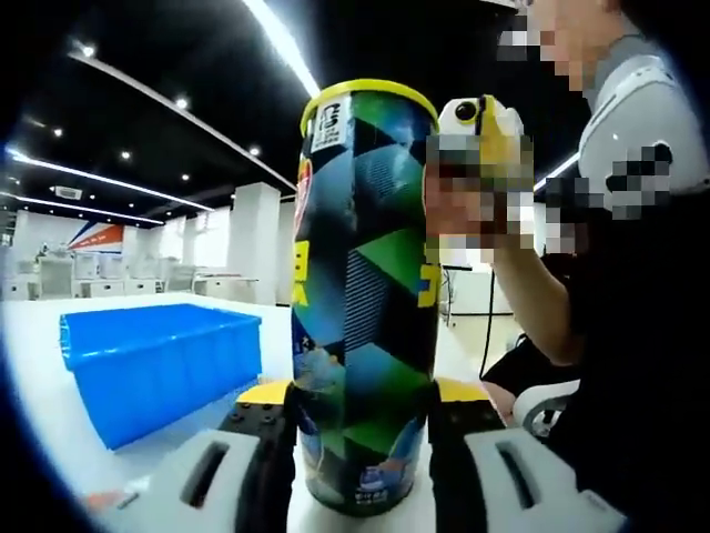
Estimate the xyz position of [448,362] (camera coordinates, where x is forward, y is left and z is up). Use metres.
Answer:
(0.309, -0.124, -0.134)

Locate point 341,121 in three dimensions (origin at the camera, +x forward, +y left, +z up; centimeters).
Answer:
(7.3, 0.8, 5.4)

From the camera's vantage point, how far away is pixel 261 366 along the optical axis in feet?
0.845

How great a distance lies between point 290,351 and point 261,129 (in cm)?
336.7

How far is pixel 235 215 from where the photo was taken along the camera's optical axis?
415.5 cm

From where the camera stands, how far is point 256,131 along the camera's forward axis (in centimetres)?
266.7

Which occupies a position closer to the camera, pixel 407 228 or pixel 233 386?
pixel 407 228

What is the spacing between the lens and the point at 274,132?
277.7 centimetres

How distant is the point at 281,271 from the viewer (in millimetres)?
4851

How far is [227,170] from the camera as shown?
3.592 metres

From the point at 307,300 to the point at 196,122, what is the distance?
3325 mm

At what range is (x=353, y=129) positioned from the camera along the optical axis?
0.238 feet

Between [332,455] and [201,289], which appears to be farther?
[201,289]

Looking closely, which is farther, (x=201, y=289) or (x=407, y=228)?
(x=201, y=289)

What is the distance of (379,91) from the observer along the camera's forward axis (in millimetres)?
71

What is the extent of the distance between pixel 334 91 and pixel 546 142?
13.006 ft

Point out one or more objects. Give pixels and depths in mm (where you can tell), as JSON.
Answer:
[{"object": "chip container", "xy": [364, 300], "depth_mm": 73}, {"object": "desk", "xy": [33, 333]}]

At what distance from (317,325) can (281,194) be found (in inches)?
215.67
